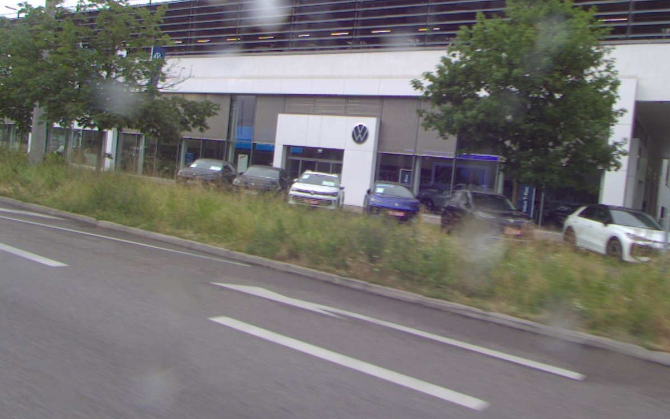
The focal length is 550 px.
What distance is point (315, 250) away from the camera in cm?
984

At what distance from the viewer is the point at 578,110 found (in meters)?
16.4

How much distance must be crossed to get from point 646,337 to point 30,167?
19.8 metres

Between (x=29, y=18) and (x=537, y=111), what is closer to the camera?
(x=537, y=111)

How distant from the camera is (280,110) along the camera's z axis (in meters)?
34.7

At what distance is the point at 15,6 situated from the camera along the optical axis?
1815 cm

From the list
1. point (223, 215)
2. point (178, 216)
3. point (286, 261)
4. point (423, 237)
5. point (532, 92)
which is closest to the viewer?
point (286, 261)

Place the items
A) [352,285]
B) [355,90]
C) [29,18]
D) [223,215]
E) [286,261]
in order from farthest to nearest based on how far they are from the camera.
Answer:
[355,90] → [29,18] → [223,215] → [286,261] → [352,285]

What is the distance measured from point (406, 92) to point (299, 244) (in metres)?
20.3

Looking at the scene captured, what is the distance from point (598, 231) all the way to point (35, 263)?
1300 cm

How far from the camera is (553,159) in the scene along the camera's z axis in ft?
53.3

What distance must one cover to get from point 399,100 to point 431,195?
17.7 feet

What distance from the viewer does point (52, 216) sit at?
14.0 metres

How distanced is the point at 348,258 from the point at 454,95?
9.42 m

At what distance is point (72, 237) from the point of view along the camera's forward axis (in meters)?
11.0

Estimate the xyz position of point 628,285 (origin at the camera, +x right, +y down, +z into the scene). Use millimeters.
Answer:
(4279, 1071, 7742)

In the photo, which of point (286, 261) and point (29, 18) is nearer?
point (286, 261)

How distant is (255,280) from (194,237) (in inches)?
139

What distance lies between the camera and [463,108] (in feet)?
56.4

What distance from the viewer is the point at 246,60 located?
36.4 m

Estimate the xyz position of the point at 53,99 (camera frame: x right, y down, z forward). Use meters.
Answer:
(-8.00, -3.04, 16.35)

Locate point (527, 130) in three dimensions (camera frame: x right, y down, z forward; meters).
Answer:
(5.79, -2.27, 16.08)

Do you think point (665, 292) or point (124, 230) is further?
point (124, 230)
